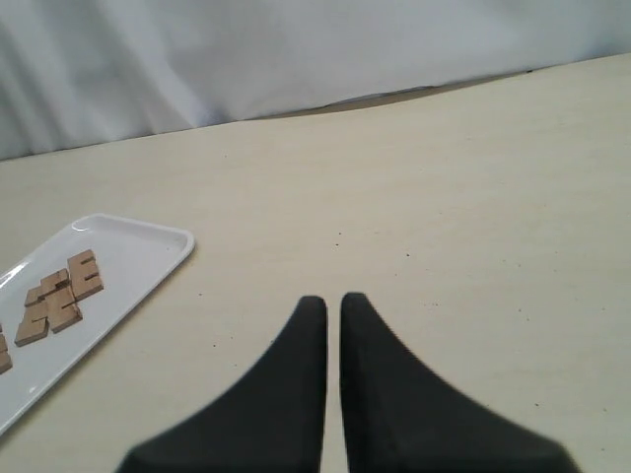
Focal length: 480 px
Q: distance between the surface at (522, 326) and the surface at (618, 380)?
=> 6.2 centimeters or so.
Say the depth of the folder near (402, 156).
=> I don't see any folder in this image.
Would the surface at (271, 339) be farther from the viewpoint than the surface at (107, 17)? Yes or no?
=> no
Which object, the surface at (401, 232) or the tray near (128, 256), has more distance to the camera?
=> The tray near (128, 256).
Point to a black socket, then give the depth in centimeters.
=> I'd need a view that shows the black socket, and this one doesn't.
